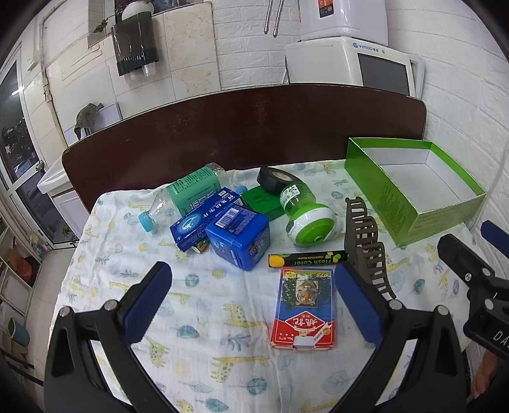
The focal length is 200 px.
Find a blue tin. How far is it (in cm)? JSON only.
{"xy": [239, 238], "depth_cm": 19.5}
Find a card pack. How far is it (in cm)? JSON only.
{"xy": [304, 310], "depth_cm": 16.5}
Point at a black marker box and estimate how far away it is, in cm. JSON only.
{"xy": [307, 259], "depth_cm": 21.2}
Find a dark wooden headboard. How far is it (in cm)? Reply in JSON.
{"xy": [242, 127], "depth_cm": 29.6}
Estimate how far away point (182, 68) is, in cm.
58.3
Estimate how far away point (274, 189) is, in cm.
28.0
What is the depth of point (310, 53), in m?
0.39
